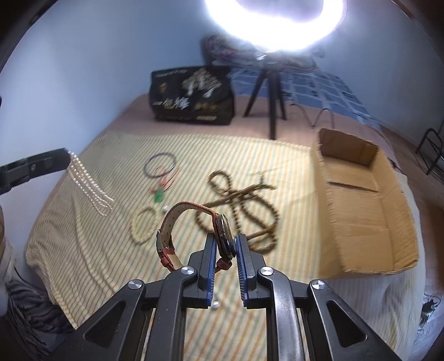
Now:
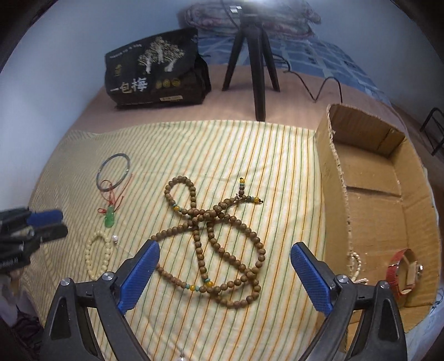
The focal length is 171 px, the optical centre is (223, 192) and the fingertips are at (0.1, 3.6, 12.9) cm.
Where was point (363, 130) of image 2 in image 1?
[345, 146]
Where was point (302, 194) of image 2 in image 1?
[301, 185]
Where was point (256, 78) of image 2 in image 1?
[271, 109]
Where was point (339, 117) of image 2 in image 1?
[327, 137]
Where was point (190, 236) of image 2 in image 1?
[227, 206]
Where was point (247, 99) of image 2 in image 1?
[262, 124]
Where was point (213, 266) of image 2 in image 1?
[245, 224]
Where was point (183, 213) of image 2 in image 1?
[222, 192]
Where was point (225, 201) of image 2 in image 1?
[251, 186]
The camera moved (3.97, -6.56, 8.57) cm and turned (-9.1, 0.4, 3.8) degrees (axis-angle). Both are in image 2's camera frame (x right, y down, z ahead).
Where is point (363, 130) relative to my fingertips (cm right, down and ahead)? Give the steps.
In image 1: (345, 146)
Lens distortion: significant, but it mostly cancels in the depth
With the camera's turn undone = (345, 146) rotated by (9.1, -0.4, -3.8) degrees = (346, 107)
Shift in y = 107 − 130 = -23 px
Pixels from centre = 107 − 192 = -85 px
Depth = (focal length × move down − pixels from centre × move ahead) ÷ shift = (171 × (-6.56) − (-85) × 8.57) ÷ (-23) = (-1121.76 − (-728.45)) ÷ (-23) = -393.31 ÷ (-23) = 17.1 cm
Right of the camera ≈ 20.0 cm
Down from the camera ≈ -9.0 cm
Offset = (right, down, depth) − fingertips = (20.0, -9.0, 17.1) − (0.1, 3.6, 12.9) = (19.9, -12.6, 4.2) cm
Between the fingers? no
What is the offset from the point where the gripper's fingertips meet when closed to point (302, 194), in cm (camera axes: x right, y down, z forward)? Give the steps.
In image 1: (301, 185)
Lens distortion: small
With the camera's turn undone = (301, 185) rotated by (9.1, -0.4, -3.8) degrees = (300, 152)
Shift in y = 152 − 194 = -42 px
Pixels from centre = 152 − 192 = -40 px
Depth = (focal length × move down − pixels from centre × move ahead) ÷ shift = (171 × (-6.56) − (-40) × 8.57) ÷ (-42) = (-1121.76 − (-342.8)) ÷ (-42) = -778.96 ÷ (-42) = 18.5 cm
Right of the camera ≈ 9.2 cm
Down from the camera ≈ 0.2 cm
Offset = (right, down, depth) − fingertips = (9.2, 0.2, 18.5) − (0.1, 3.6, 12.9) = (9.1, -3.4, 5.6) cm
Between the fingers? no
